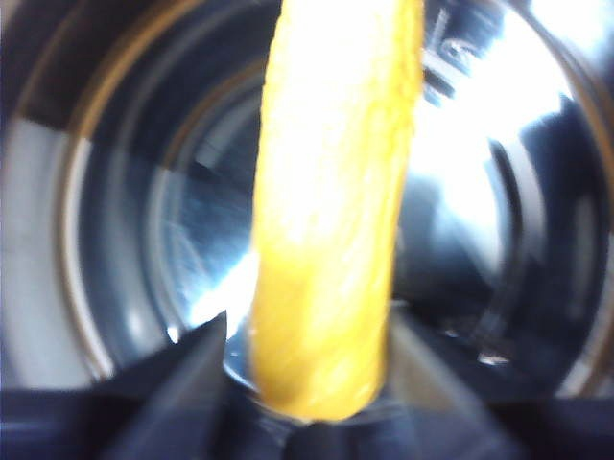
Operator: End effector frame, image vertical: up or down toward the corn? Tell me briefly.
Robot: Up, in the camera frame.
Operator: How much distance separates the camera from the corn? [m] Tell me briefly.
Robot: Estimated at 0.108 m.
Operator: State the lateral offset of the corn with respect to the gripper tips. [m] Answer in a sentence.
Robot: That's 0.003 m to the right.
